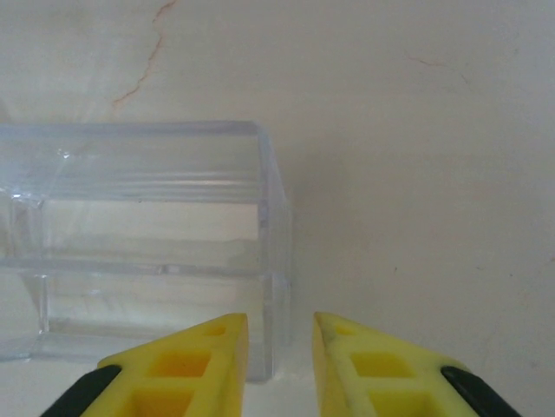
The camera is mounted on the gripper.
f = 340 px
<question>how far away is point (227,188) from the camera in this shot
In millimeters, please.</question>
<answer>131 mm</answer>
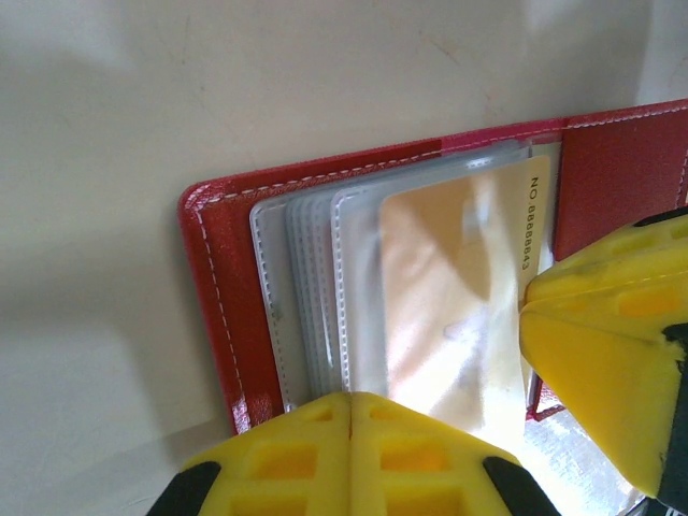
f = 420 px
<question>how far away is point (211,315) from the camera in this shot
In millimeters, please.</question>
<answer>80 mm</answer>
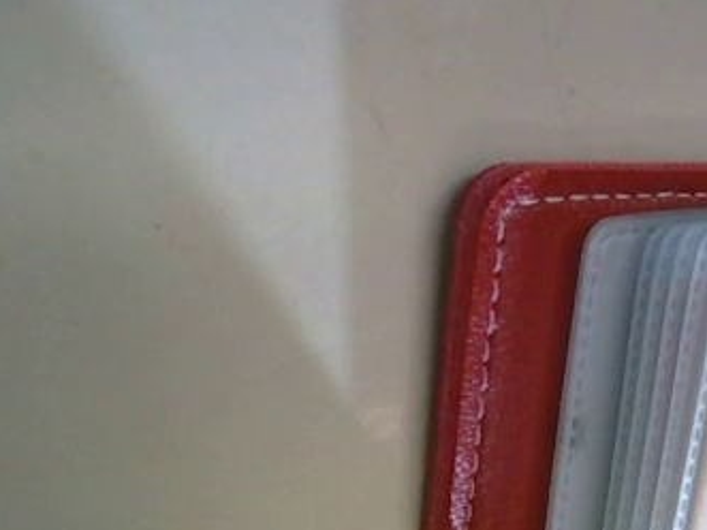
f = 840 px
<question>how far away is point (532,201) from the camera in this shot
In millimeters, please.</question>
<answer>78 mm</answer>
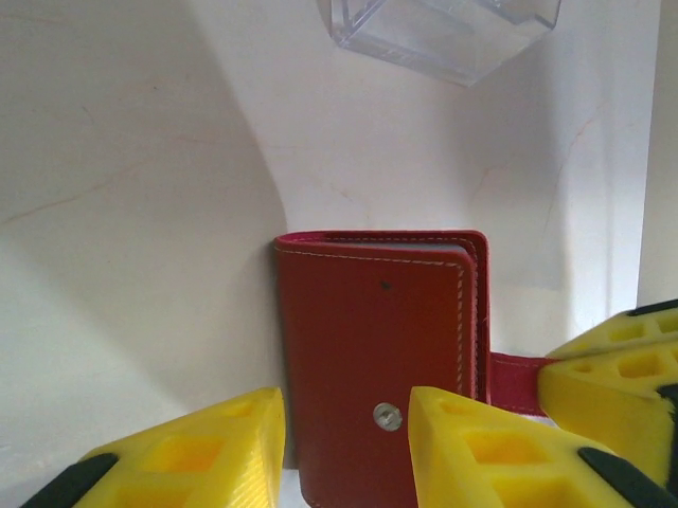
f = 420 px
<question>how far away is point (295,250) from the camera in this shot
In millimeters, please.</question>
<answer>141 mm</answer>
